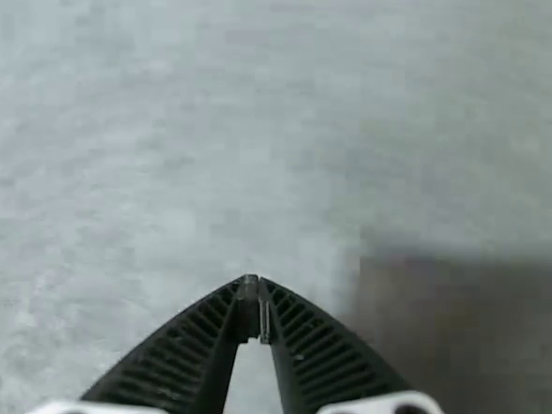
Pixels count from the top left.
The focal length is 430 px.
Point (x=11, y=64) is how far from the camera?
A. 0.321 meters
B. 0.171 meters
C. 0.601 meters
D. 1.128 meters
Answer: B. 0.171 meters
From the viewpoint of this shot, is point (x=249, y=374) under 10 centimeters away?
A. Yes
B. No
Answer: B. No
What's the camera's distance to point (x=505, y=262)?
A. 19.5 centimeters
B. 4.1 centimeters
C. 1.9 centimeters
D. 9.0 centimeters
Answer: A. 19.5 centimeters
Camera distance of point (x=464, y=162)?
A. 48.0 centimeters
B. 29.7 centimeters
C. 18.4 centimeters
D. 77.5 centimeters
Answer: C. 18.4 centimeters
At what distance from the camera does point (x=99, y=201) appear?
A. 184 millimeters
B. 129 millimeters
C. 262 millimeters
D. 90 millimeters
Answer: A. 184 millimeters
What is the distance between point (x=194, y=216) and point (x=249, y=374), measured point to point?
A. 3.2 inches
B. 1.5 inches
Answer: A. 3.2 inches
